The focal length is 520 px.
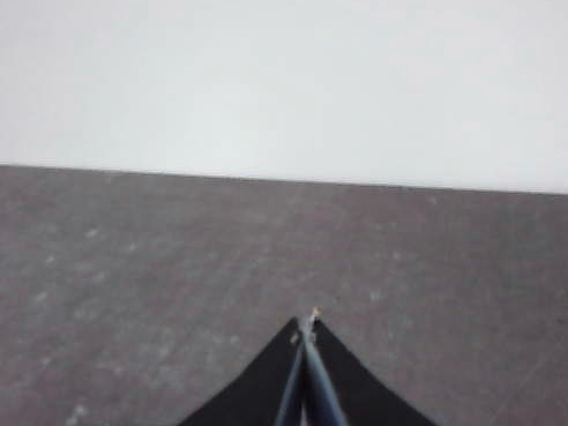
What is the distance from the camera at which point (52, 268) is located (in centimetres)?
66.4

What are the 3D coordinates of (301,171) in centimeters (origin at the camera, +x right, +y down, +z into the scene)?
(2.9, -6.7, 83.8)

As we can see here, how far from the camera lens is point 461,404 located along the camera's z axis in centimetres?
43.5

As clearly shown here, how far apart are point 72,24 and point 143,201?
0.29 meters

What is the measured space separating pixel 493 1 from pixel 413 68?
125 mm

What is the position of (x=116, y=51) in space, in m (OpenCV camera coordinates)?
(-0.257, -0.247, 0.821)

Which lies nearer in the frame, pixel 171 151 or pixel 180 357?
pixel 180 357

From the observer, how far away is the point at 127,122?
87.4cm

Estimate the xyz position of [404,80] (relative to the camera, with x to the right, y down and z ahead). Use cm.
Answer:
(17.0, -18.7, 73.3)

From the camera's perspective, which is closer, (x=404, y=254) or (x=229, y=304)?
(x=229, y=304)

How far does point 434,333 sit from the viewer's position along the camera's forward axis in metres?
0.51

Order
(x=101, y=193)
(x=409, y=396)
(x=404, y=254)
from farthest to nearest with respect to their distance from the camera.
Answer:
(x=101, y=193) → (x=404, y=254) → (x=409, y=396)

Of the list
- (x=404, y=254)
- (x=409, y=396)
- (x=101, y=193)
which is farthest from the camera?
(x=101, y=193)

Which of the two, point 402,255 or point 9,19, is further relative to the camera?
point 9,19

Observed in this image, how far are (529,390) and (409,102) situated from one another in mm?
437

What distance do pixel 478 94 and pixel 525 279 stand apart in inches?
11.00

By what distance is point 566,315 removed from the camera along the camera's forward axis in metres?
0.52

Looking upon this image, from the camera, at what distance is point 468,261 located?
61.1 centimetres

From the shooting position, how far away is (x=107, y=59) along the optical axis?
83.0 centimetres

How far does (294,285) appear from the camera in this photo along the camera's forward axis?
0.60 m

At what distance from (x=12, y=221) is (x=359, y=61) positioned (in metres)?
0.55

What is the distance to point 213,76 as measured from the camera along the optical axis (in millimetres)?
800

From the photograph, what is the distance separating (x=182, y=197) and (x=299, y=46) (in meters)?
0.28
